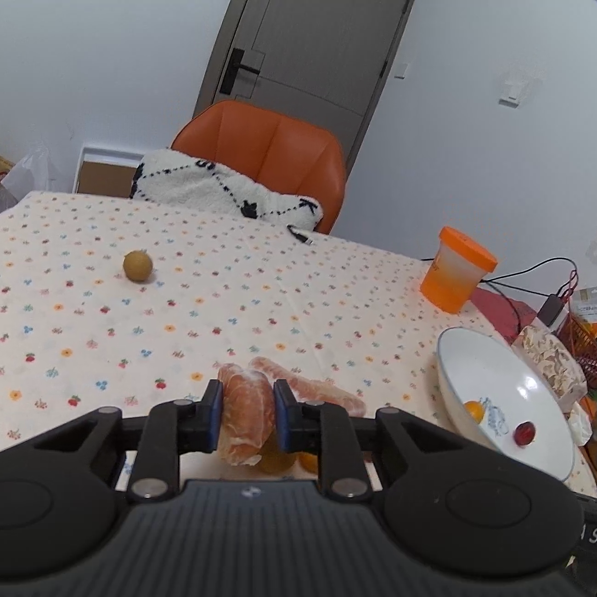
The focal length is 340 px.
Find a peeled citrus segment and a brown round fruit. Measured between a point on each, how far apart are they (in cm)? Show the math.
Peeled citrus segment: at (247, 413), depth ≈ 12.5 cm
Brown round fruit: at (137, 265), depth ≈ 28.0 cm
Offset in the image plane ≈ 12.1 cm
Depth offset = 28.0 - 12.5 = 15.5 cm
Total distance = sqrt(offset in the image plane^2 + depth offset^2) = sqrt(12.1^2 + 15.5^2) = 19.7 cm
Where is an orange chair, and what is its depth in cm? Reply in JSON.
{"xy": [277, 147], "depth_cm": 87.4}
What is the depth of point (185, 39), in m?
1.16
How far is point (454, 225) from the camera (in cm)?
107.3
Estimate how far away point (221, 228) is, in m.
0.43
